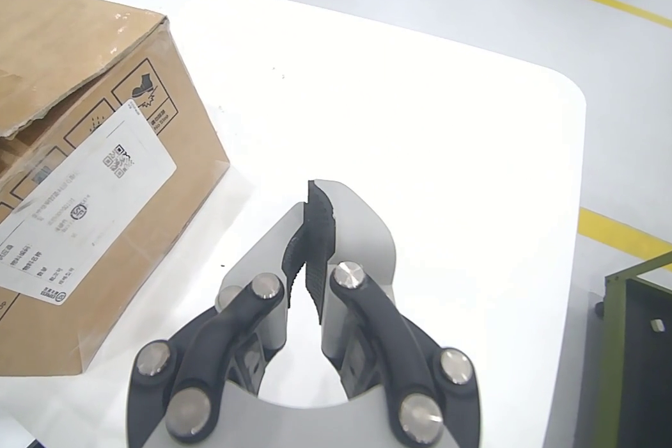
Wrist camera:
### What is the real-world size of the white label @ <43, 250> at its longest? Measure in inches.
5.0 in.

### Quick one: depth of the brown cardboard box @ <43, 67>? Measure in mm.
169 mm.

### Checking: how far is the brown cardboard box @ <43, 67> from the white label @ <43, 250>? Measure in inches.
4.2 in.

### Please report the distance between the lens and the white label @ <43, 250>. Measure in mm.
181 mm.

